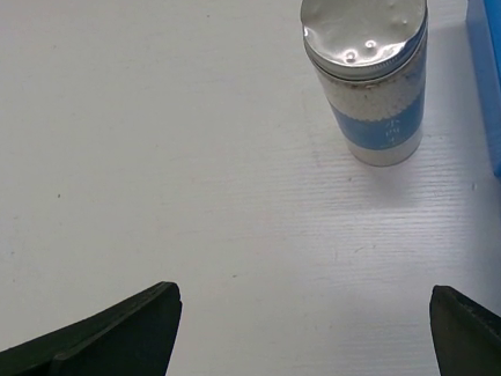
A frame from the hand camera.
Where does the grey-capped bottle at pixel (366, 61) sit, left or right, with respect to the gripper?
Right
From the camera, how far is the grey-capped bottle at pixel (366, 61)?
19.9 cm
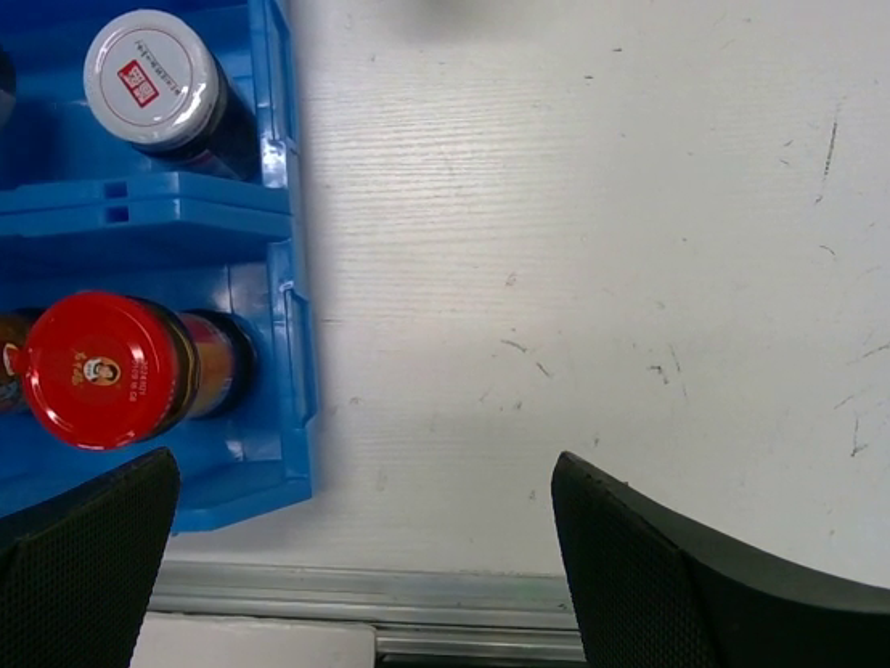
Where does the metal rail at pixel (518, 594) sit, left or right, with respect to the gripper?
Right
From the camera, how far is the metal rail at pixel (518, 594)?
39.1 cm
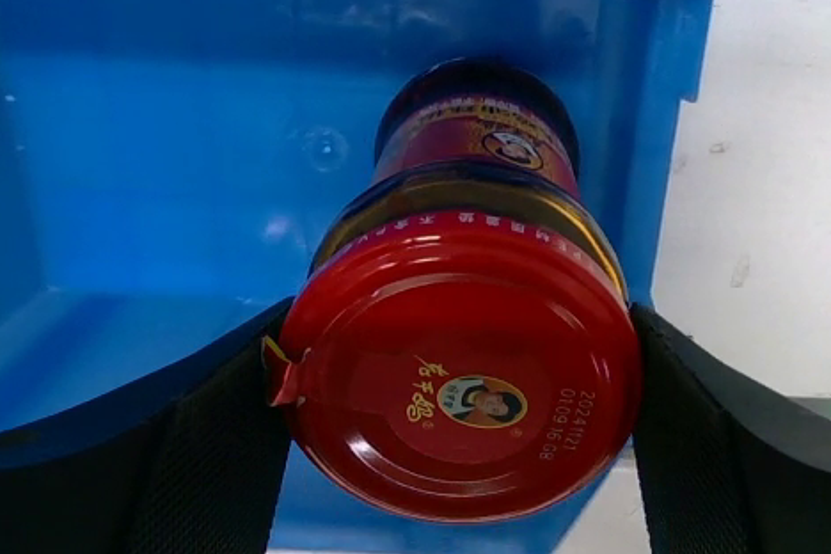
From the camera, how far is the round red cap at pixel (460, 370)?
11.8 cm
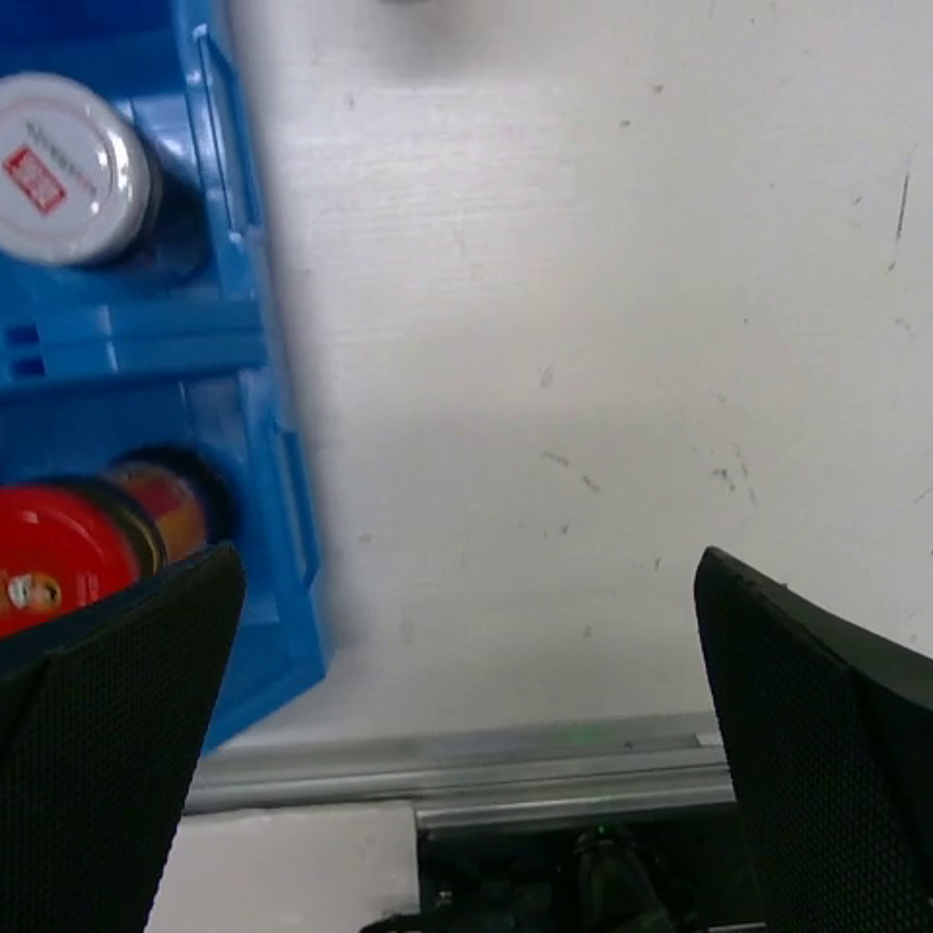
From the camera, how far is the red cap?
23.3 cm
